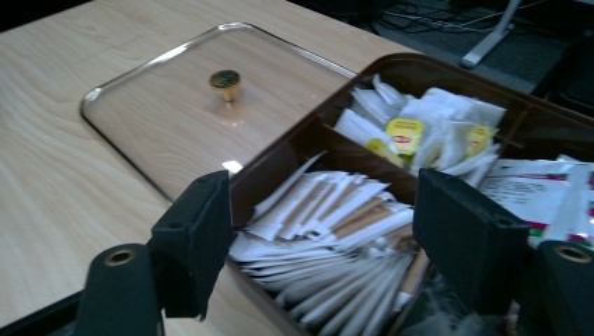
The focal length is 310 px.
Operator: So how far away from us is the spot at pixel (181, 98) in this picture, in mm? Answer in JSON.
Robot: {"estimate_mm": 343}
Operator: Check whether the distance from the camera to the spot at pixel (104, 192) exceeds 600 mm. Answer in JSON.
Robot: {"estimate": false}
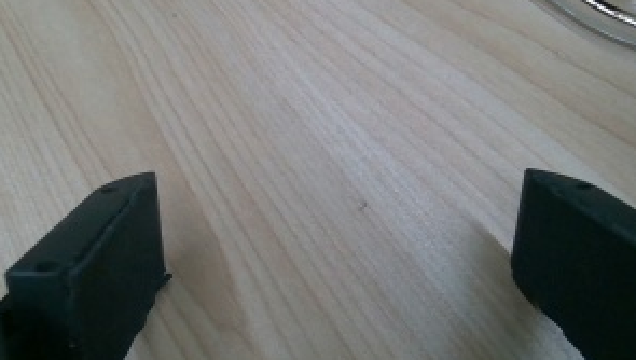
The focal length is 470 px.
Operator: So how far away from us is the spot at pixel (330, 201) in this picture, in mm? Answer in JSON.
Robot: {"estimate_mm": 110}
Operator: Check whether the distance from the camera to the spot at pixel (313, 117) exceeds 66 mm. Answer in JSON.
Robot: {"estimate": true}
